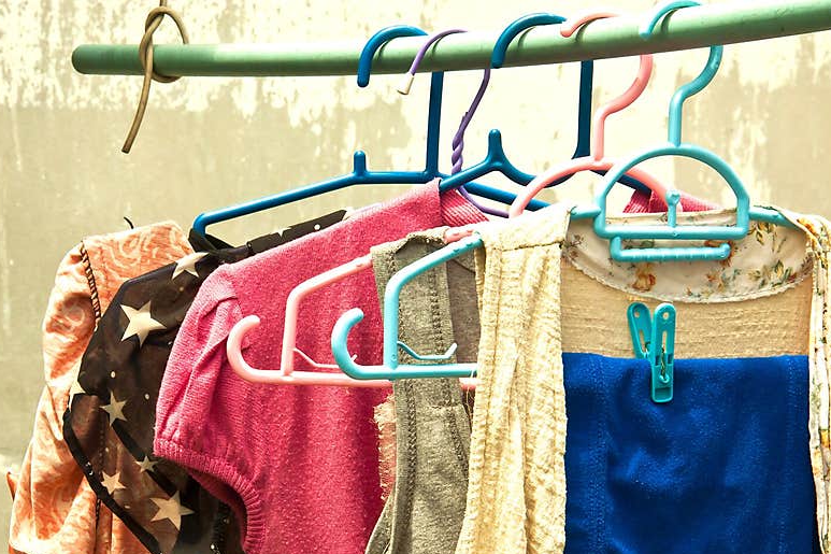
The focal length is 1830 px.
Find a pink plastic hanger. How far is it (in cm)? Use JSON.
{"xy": [597, 131], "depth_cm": 112.4}
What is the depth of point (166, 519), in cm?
123.4
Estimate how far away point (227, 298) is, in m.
1.139
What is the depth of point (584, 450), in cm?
104.3
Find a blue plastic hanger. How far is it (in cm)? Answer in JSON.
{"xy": [361, 157], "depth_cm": 123.8}
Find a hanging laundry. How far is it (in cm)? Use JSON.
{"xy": [292, 427], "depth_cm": 115.9}
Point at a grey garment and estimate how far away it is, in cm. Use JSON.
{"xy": [419, 469], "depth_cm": 107.5}
